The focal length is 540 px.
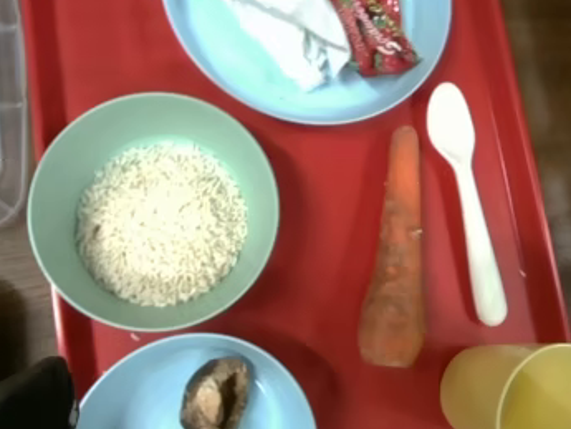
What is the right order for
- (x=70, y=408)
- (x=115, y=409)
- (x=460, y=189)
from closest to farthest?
(x=70, y=408), (x=115, y=409), (x=460, y=189)

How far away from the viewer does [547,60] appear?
0.37m

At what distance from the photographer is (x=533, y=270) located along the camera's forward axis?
34.4 cm

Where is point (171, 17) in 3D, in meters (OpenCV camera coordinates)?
(-0.065, -0.113, 0.310)

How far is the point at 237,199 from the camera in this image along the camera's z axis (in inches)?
12.71

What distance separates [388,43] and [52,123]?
0.21 meters

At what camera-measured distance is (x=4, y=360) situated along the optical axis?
300 mm

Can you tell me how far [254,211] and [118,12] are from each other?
147 mm

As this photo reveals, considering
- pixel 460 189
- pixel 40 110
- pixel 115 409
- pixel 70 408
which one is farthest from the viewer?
pixel 460 189

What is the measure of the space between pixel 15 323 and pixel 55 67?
145 mm

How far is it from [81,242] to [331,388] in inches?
6.45

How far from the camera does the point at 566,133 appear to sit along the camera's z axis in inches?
14.51

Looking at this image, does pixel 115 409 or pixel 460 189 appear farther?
pixel 460 189

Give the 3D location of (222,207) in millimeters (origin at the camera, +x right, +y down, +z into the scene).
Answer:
(-36, -4, 323)

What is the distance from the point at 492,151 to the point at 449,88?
0.176 feet

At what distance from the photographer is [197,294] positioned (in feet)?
1.01

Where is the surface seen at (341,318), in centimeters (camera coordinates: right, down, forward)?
(3.4, 6.3, 32.6)

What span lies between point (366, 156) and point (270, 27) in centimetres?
9.9

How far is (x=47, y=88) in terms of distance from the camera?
1.013 ft

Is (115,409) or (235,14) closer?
(115,409)

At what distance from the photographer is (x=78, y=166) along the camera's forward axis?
11.52 inches

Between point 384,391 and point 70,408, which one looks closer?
point 70,408

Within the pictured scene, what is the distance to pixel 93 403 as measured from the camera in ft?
0.86
